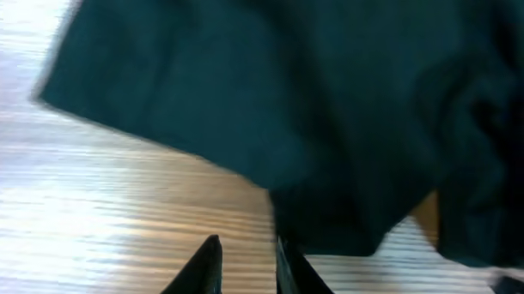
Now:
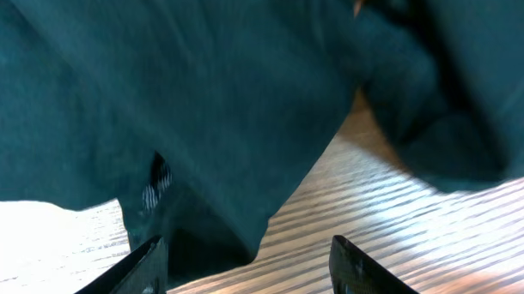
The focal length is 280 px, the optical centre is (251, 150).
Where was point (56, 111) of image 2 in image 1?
[252, 116]
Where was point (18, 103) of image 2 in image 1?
[233, 104]
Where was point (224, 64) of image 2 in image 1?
[362, 120]
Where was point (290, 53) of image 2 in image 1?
[406, 127]
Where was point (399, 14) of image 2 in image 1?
[488, 123]
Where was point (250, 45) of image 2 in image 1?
[384, 113]
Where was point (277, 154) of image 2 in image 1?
[369, 189]
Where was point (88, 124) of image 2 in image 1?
[267, 131]
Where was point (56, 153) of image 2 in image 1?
[242, 142]
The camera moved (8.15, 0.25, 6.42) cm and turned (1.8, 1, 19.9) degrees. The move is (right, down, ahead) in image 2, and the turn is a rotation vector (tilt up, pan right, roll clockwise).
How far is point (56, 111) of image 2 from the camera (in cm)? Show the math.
Match in image 1: (252, 116)
Lens distortion: small
Without the rotation = (252, 116) rotated by (-1.8, -1, -19.9) degrees = (237, 127)
Parallax in x = 237 - 56 = 181 px
Pixels from centre = 237 - 251 = -14 px
Depth = (focal length × move right - pixels from centre × move ahead) / parallax = (280 × 8.15 - (-14) × 6.42) / 181 = (2282 - (-89.88)) / 181 = 2371.88 / 181 = 13.1 cm
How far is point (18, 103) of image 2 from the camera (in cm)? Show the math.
Match in image 1: (233, 104)
Lens distortion: small
Without the rotation = (233, 104) rotated by (-1.8, -1, -19.9) degrees = (215, 122)
Parallax in x = 215 - 18 = 197 px
Pixels from centre = 215 - 251 = -36 px
Depth = (focal length × move right - pixels from centre × move ahead) / parallax = (280 × 8.15 - (-36) × 6.42) / 197 = (2282 - (-231.12)) / 197 = 2513.12 / 197 = 12.8 cm
